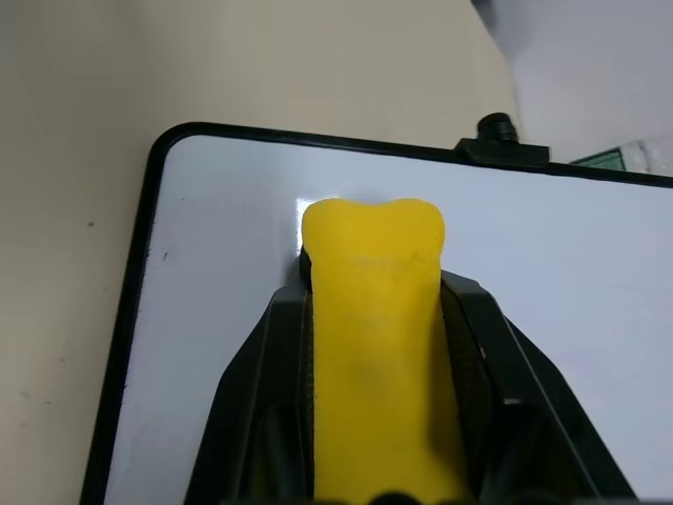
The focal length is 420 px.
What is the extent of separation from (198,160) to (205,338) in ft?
0.149

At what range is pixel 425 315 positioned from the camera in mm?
87

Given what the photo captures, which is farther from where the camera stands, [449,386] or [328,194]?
[328,194]

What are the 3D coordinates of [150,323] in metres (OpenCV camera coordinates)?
(-0.039, 0.016, 0.090)

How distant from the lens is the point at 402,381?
0.263 feet

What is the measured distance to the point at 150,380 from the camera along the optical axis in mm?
86

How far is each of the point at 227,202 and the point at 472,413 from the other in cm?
7.3

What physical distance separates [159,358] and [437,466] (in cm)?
6.0

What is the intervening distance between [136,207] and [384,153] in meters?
0.069

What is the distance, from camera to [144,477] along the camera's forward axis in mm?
80

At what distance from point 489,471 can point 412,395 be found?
18mm

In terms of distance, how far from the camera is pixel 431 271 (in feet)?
0.301

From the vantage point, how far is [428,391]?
0.261ft

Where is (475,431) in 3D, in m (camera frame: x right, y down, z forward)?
(0.024, 0.030, 0.068)

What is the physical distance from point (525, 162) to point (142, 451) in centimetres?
12.6

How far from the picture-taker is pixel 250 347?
0.241 feet

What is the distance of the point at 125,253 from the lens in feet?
0.327

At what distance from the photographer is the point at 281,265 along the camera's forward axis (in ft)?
0.344

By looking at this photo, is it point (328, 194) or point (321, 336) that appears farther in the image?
point (328, 194)

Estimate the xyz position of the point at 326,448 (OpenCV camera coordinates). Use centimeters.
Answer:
(-0.1, 3.5, 7.4)
